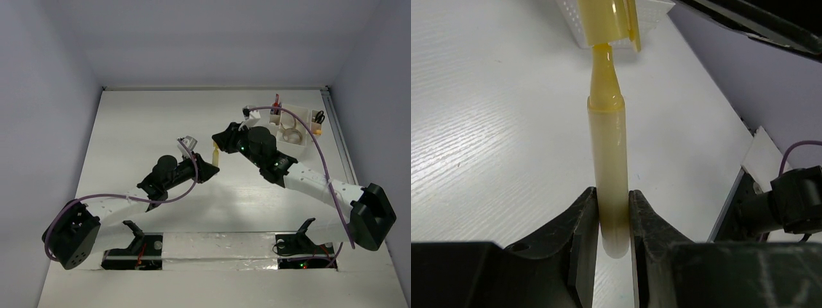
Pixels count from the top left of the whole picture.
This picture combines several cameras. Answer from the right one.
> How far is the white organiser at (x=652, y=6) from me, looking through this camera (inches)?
15.5 in
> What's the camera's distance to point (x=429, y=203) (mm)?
228 mm
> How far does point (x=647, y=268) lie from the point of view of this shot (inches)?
1.3 in
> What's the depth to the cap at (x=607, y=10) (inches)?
3.6 in
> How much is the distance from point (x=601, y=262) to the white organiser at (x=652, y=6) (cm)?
38.5 cm
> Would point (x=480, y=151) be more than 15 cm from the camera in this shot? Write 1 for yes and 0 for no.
1
